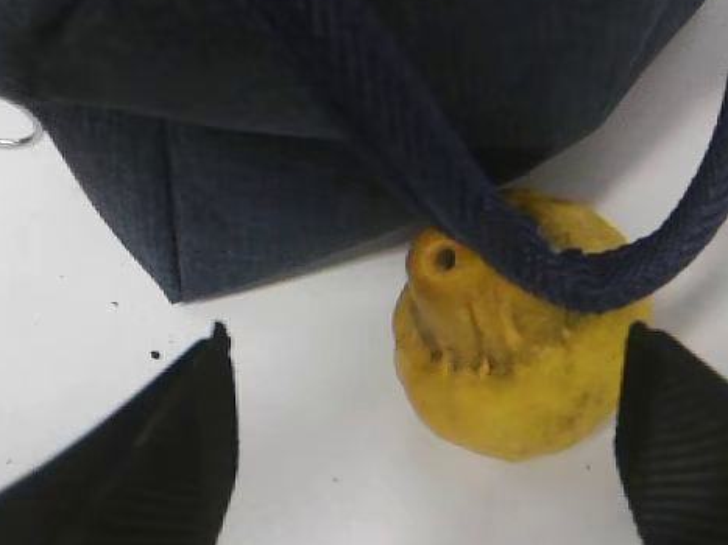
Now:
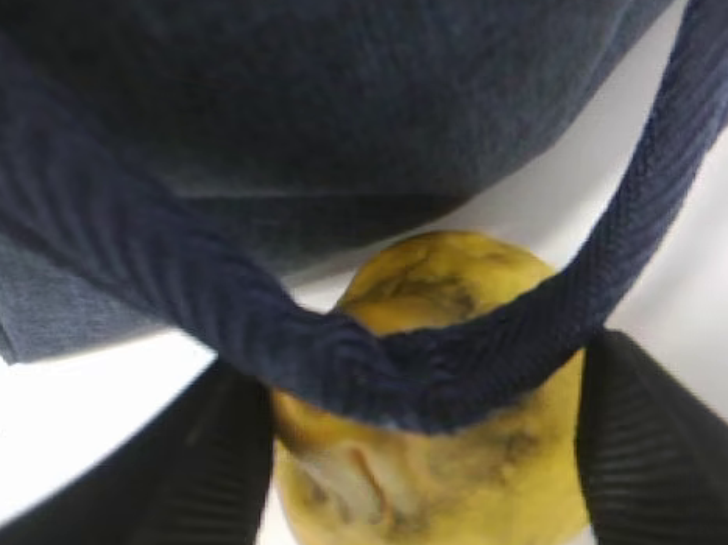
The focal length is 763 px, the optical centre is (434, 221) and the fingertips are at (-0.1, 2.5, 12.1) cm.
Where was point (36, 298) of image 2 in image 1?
[213, 240]
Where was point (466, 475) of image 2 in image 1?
[538, 330]
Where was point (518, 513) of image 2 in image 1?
[575, 369]
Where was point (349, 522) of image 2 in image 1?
[458, 370]
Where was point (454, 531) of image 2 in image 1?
[531, 379]
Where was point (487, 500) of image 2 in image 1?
[552, 356]
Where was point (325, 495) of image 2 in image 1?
[439, 353]
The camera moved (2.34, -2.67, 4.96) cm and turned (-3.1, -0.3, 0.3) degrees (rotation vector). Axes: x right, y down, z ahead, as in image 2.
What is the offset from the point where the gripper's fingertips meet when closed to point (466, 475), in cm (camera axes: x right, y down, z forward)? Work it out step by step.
Match in image 1: (538, 330)
Lens distortion: small
Without the rotation = (538, 330) rotated by (3.1, 0.3, -0.3) degrees = (542, 288)
Parallax in y = 288 − 475 = -187 px
Pixels from centre = 288 − 221 = 67 px
Depth = (focal length × move down − pixels from centre × move ahead) / parallax = (763 × (-2.67) − 67 × 4.96) / (-187) = (-2037.21 − 332.32) / (-187) = -2369.53 / (-187) = 12.7 cm
Right of the camera = (x − centre x) × depth / focal length = (466 − 434) × 12.7 / 763 = 0.5 cm
Down from the camera = (y − centre y) × depth / focal length = (475 − 221) × 12.7 / 763 = 4.2 cm
From the fingertips = (right, down, depth) − fingertips = (0.5, 4.2, 12.7) − (-0.1, 2.5, 12.1) = (0.6, 1.7, 0.6) cm
Between the fingers? maybe
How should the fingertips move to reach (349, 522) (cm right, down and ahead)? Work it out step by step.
Match in image 1: (458, 370)
Lens distortion: small
Without the rotation = (458, 370) rotated by (3.1, 0.3, -0.3) degrees = (462, 327)
Parallax in y = 327 − 522 = -195 px
Pixels from centre = 327 − 221 = 106 px
Depth = (focal length × move down − pixels from centre × move ahead) / parallax = (763 × (-2.67) − 106 × 4.96) / (-195) = (-2037.21 − 525.76) / (-195) = -2562.97 / (-195) = 13.1 cm
Right of the camera = (x − centre x) × depth / focal length = (349 − 434) × 13.1 / 763 = -1.5 cm
Down from the camera = (y − centre y) × depth / focal length = (522 − 221) × 13.1 / 763 = 5.2 cm
From the fingertips = (right, down, depth) − fingertips = (-1.5, 5.2, 13.1) − (-0.1, 2.5, 12.1) = (-1.4, 2.7, 1.0) cm
Between the fingers? no
